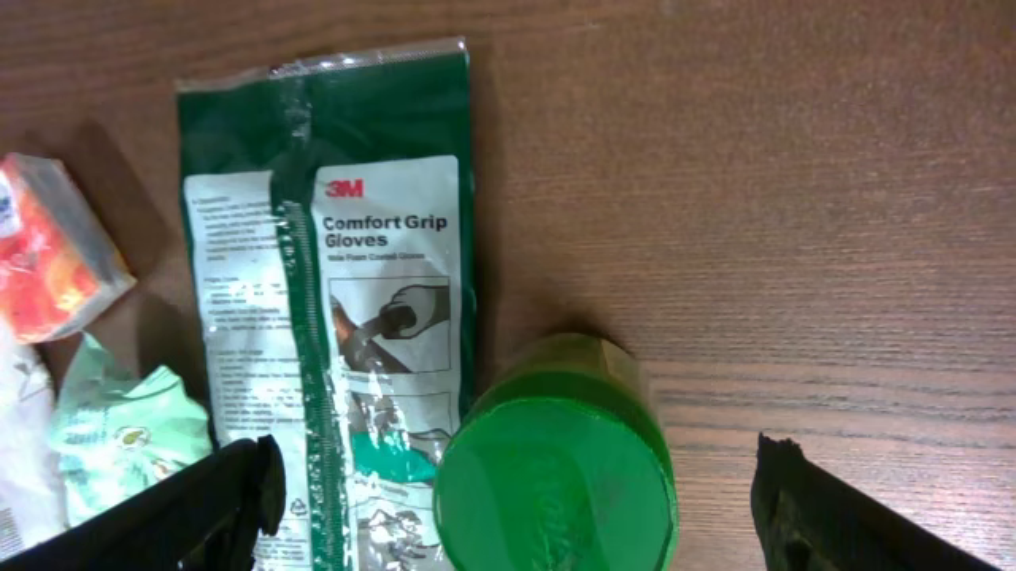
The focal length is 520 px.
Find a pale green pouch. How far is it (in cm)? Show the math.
Pixel: (129, 429)
Endpoints: (51, 446), (178, 377)
Span in the image = sqrt((178 - 51)^2 + (446 - 377)^2) = 145 px
Physical span ≈ 6.0 cm
Distance = focal length * physical span / span in the image = 520 * 6.0 / 145 = 21.5 cm
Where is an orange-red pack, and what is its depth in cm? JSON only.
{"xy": [65, 278], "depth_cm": 23.0}
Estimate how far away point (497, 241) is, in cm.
21.8
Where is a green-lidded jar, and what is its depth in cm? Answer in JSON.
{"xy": [556, 494], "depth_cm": 13.4}
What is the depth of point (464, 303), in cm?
21.0
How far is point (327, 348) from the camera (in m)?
0.218
